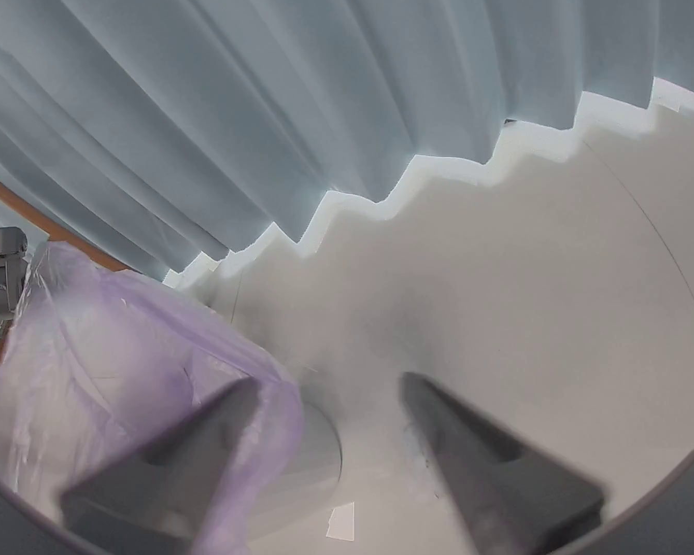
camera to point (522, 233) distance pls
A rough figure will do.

About 0.35 m.

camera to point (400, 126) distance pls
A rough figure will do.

About 0.40 m.

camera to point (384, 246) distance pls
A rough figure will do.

About 0.46 m.

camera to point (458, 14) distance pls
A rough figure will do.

About 0.22 m.

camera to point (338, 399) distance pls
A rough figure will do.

About 0.38 m.

